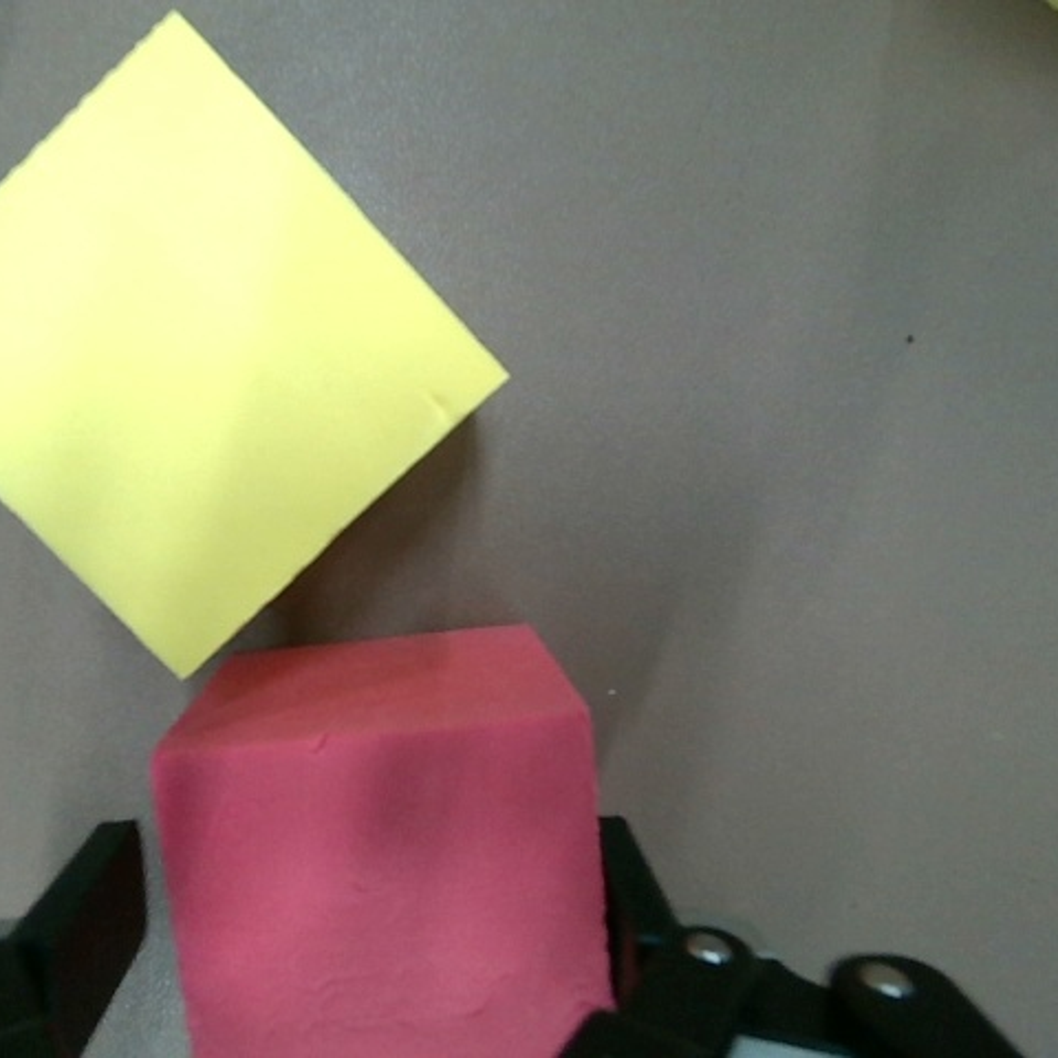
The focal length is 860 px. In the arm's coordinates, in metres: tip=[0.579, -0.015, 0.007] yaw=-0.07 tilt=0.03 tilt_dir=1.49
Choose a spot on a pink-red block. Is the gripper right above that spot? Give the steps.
Pink-red block: pixel (378, 805)
Going straight down, the gripper lands at: (363, 842)
Offset right in the picture: about 0.004 m
Offset up in the picture: about 0.026 m
Picture right, in the arm's axes = (cos(yaw), sin(yaw)) = (cos(-0.07), sin(-0.07)) = (0.998, -0.070)
Picture up, in the arm's axes = (-sin(yaw), cos(yaw)) = (0.070, 0.998)
Move = offset right * picture right + offset up * picture up = 0.004 * (0.998, -0.070) + 0.026 * (0.070, 0.998) = (0.006, 0.026) m
Goal = tip + move = (0.579, -0.015) + (0.006, 0.026) = (0.585, 0.011) m
Distance to move = sqrt(0.006^2 + 0.026^2) = 0.027 m
Lined up (within 0.02 m)? 0.027 >= 0.02, so no
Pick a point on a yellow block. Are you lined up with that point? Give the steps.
Yellow block: pixel (166, 342)
Going straight down, the gripper lands at: (363, 842)
Offset right in the picture: about -0.021 m
Offset up in the picture: about 0.089 m
Picture right, in the arm's axes = (cos(yaw), sin(yaw)) = (cos(-0.07), sin(-0.07)) = (0.998, -0.070)
Picture up, in the arm's axes = (-sin(yaw), cos(yaw)) = (0.070, 0.998)
Move = offset right * picture right + offset up * picture up = -0.021 * (0.998, -0.070) + 0.089 * (0.070, 0.998) = (-0.015, 0.090) m
Goal = tip + move = (0.579, -0.015) + (-0.015, 0.090) = (0.564, 0.075) m
Distance to move = sqrt((-0.015)^2 + 0.090^2) = 0.091 m
Lined up (within 0.02 m)? 0.091 >= 0.02, so no
